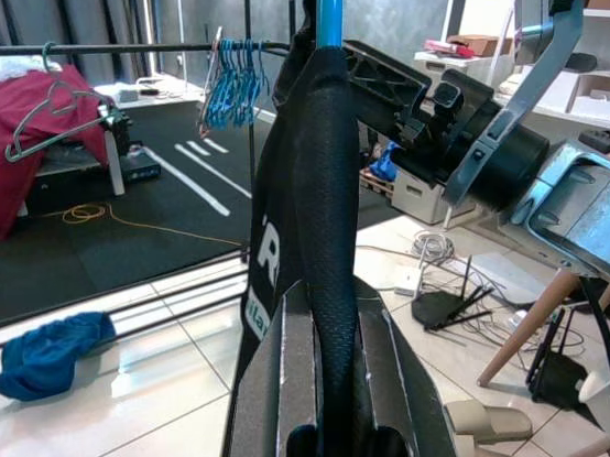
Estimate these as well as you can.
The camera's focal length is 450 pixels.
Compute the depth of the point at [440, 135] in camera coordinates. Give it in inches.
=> About 9 inches.
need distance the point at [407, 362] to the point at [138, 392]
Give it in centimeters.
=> About 129 centimeters.
